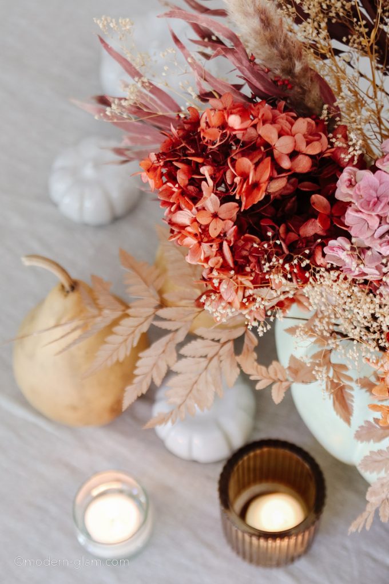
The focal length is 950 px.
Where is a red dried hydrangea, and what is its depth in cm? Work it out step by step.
Position in the image: (247, 192)
Endpoints: (193, 107), (303, 283)
Size in the image = sqrt((303 - 193)^2 + (283 - 107)^2) = 208 px
Physical size: about 10.1 cm
Depth = focal length * physical size / size in the image = 950 * 10.1 / 208 = 46.1 cm
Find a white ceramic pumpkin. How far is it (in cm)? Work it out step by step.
Position in the image: (210, 425)
Endpoints: (165, 442), (254, 409)
Size in the image = sqrt((254 - 165)^2 + (442 - 409)^2) = 95 px
Physical size: about 6.6 cm
Depth = focal length * physical size / size in the image = 950 * 6.6 / 95 = 66.0 cm
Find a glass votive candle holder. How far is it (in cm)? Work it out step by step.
Position in the image: (271, 501)
Endpoints: (268, 565), (273, 440)
Size in the image = sqrt((273 - 268)^2 + (565 - 440)^2) = 125 px
Physical size: about 8.3 cm
Depth = focal length * physical size / size in the image = 950 * 8.3 / 125 = 63.1 cm
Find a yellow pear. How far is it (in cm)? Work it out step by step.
Position in the image: (68, 366)
Endpoints: (32, 256), (91, 425)
Size in the image = sqrt((91 - 32)^2 + (425 - 256)^2) = 179 px
Physical size: about 12.0 cm
Depth = focal length * physical size / size in the image = 950 * 12.0 / 179 = 63.7 cm
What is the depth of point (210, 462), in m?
0.663
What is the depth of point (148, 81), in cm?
50.9
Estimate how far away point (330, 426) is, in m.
0.590
